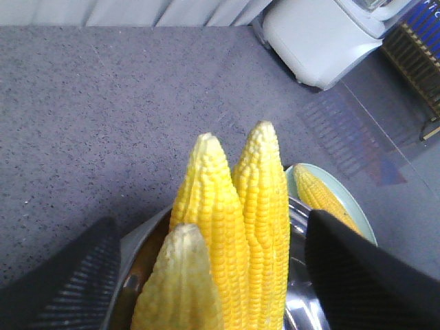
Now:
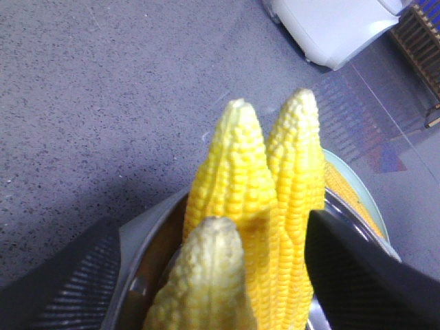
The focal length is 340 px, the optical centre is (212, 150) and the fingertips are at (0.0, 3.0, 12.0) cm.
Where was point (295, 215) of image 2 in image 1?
[262, 223]
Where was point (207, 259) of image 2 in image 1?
[177, 254]
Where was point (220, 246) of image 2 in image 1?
[187, 244]
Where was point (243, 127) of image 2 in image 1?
[210, 155]
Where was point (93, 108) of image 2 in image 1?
[98, 136]
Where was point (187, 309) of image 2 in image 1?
[164, 291]
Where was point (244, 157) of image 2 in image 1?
[211, 178]
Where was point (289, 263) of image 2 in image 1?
[260, 264]
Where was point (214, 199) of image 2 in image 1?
[190, 211]
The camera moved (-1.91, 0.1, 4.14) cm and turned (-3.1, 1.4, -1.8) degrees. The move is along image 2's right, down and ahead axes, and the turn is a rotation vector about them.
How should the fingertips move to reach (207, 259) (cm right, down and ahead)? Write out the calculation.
In image 1: (177, 254)
Lens distortion: small
Corrected for the turn = (177, 254) rotated by (3.1, -1.4, 1.8) degrees = (166, 233)
Disparity in x = 166 - 207 = -41 px
Pixels from centre = 166 - 212 = -46 px
Depth = (focal length * move right - pixels from centre * move ahead) / disparity = (340 * (-1.91) - (-46) * 4.14) / (-41) = (-649.4 - (-190.44)) / (-41) = -458.96 / (-41) = 11.2 cm
Right of the camera = (x - centre x) * depth / focal length = (207 - 212) * 11.2 / 340 = -0.2 cm
Down from the camera = (y - centre y) * depth / focal length = (259 - 150) * 11.2 / 340 = 3.6 cm
From the fingertips = (right, down, depth) - fingertips = (-0.2, 3.6, 11.2) - (0.0, 3.0, 12.0) = (-0.2, 0.6, -0.8) cm
Would closing now pinch that exact spot? yes
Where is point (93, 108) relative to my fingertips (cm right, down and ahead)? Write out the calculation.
In image 1: (98, 136)
Lens distortion: small
Corrected for the turn = (98, 136) rotated by (3.1, -1.4, 1.8) degrees = (89, 114)
Disparity in y = 114 - 108 = 6 px, too small to triangulate
Depth: about 33.2 cm
Right of the camera = (x - centre x) * depth / focal length = (93 - 212) * 33.2 / 340 = -11.6 cm
Down from the camera = (y - centre y) * depth / focal length = (108 - 150) * 33.2 / 340 = -4.1 cm
From the fingertips = (right, down, depth) - fingertips = (-11.6, -4.1, 33.2) - (0.0, 3.0, 12.0) = (-11.6, -7.1, 21.2) cm
Would closing now pinch that exact spot? no
